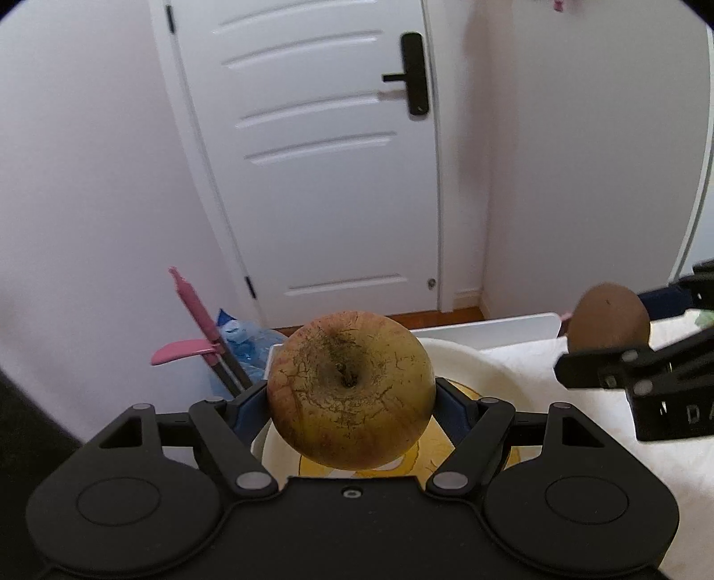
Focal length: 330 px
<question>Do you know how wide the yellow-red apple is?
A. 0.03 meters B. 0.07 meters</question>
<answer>B</answer>
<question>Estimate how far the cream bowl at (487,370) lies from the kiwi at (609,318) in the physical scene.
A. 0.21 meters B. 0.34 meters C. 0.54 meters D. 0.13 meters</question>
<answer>D</answer>
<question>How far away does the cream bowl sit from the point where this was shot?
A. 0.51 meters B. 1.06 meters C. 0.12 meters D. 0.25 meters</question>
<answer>D</answer>
